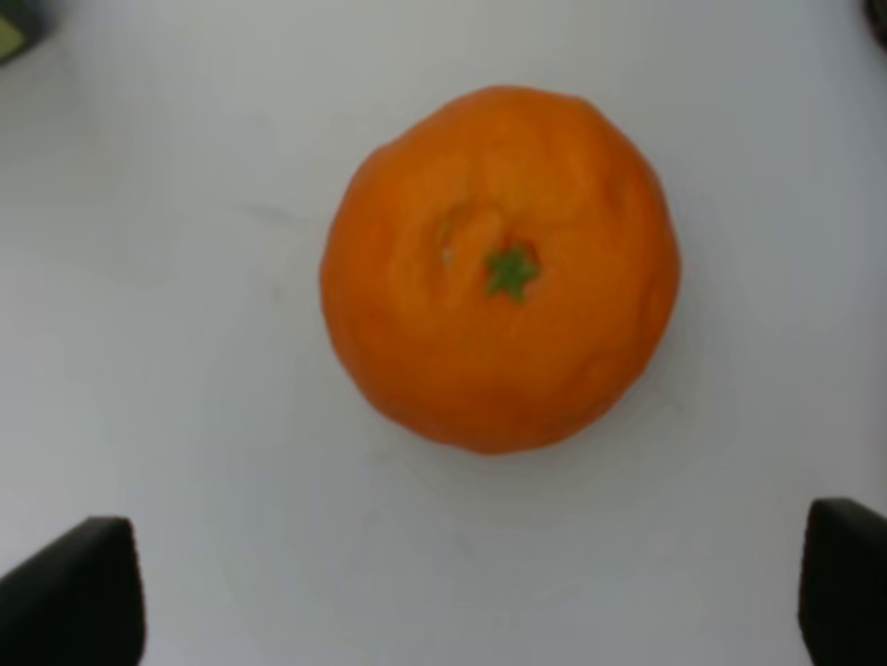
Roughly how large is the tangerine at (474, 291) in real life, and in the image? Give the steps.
Physical size ~ 7.2 cm
Endpoints: (349, 374), (654, 174)
Apparent size = sqrt((654 - 349)**2 + (374 - 174)**2) = 365 px
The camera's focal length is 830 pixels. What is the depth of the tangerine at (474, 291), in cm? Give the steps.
Depth = focal length * physical size / apparent size = 830 * 7.2 / 365 = 16.4 cm
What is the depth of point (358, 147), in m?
0.207
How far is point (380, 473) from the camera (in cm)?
21.1
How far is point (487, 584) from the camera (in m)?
0.217
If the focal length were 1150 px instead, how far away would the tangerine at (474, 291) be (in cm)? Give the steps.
Depth = focal length * physical size / apparent size = 1150 * 7.2 / 365 = 22.7 cm
